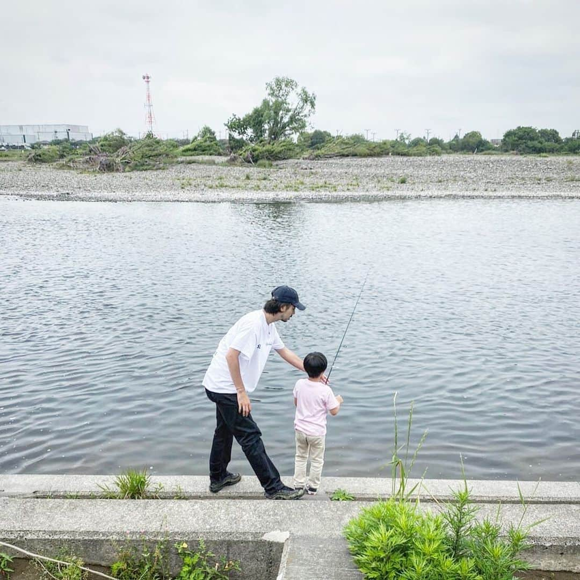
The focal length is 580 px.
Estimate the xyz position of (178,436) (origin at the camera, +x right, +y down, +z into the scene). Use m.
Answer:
(-1.24, 1.62, 6.39)

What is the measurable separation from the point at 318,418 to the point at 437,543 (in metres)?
1.63

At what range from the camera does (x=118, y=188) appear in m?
35.7

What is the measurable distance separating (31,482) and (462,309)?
333 inches

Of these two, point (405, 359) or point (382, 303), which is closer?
point (405, 359)

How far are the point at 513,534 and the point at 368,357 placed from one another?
5527 mm

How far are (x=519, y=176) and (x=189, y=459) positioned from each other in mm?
37399

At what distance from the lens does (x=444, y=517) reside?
129 inches

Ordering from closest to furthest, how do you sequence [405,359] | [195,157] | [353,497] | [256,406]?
[353,497]
[256,406]
[405,359]
[195,157]

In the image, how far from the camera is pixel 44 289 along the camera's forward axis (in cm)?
1253

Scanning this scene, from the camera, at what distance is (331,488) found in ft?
14.8

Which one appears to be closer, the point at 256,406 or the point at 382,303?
the point at 256,406

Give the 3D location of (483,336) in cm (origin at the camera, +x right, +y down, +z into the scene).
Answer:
(320, 78, 953)

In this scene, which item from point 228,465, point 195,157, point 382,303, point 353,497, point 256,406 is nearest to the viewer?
point 353,497

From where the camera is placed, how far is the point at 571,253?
54.2 feet

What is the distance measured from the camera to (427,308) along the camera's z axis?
438 inches

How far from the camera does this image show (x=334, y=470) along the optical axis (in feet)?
18.7

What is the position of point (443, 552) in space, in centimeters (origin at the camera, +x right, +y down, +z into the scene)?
(82, 140, 307)

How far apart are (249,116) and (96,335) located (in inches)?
2417

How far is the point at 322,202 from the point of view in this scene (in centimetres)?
2995

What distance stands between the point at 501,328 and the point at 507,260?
249 inches

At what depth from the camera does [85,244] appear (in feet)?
59.6

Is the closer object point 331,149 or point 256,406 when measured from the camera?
point 256,406
